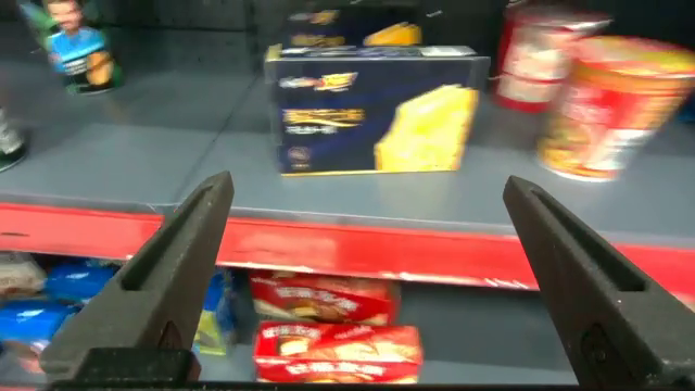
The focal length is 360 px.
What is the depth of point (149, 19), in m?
0.47
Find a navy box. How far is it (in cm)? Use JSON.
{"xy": [373, 104], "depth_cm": 28.5}
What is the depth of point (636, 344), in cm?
6.5
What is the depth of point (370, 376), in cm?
49.8
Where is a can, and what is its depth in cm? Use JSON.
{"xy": [628, 87], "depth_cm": 27.6}
